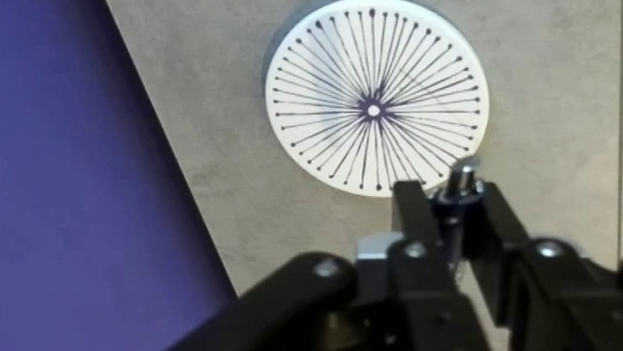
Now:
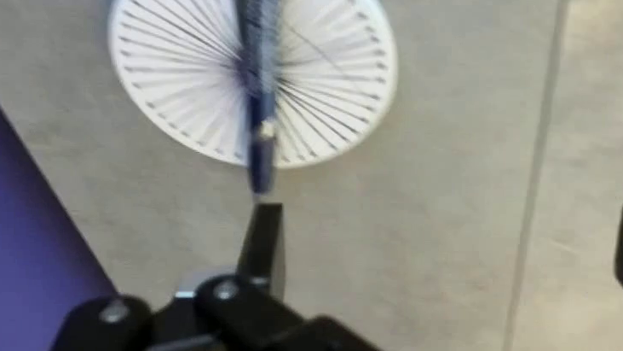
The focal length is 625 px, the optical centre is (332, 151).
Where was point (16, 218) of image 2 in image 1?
[174, 256]
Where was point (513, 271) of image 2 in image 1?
hidden
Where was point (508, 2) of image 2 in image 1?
[576, 42]
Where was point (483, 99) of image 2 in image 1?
[564, 126]
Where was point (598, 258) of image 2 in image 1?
out of view
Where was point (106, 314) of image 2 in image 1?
on the gripper
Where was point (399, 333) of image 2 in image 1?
out of view
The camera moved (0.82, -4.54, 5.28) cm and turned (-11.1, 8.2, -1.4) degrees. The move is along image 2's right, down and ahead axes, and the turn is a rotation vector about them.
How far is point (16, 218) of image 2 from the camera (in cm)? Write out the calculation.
Same point in image 1: (174, 256)
Lens distortion: small
With the camera's turn undone = (174, 256) rotated by (11.1, -8.2, 1.4) degrees = (76, 131)
Parallax in y = 131 - 218 = -87 px
Pixels from centre = 131 - 151 = -20 px
Depth = (focal length · move down - pixels from centre · move ahead) / parallax = (625 · (-4.54) - (-20) · 5.28) / (-87) = (-2837.5 - (-105.6)) / (-87) = -2731.9 / (-87) = 31.4 cm
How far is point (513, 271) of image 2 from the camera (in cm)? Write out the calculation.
Same point in image 1: hidden, so can't triangulate
Estimated depth ≈ 30.9 cm
